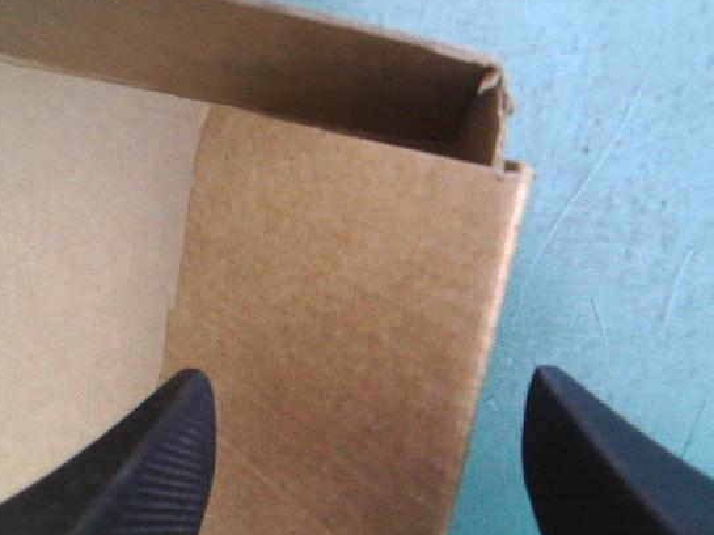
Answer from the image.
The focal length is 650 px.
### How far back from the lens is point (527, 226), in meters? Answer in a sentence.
The camera sees point (527, 226) at a depth of 0.223m.

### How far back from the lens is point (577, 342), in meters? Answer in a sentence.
The camera sees point (577, 342) at a depth of 0.228m.

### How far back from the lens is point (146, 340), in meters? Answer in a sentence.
The camera sees point (146, 340) at a depth of 0.239m.

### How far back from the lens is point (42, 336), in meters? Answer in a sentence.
The camera sees point (42, 336) at a depth of 0.243m.

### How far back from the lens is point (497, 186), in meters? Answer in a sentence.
The camera sees point (497, 186) at a depth of 0.114m.

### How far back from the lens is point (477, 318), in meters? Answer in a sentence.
The camera sees point (477, 318) at a depth of 0.116m.

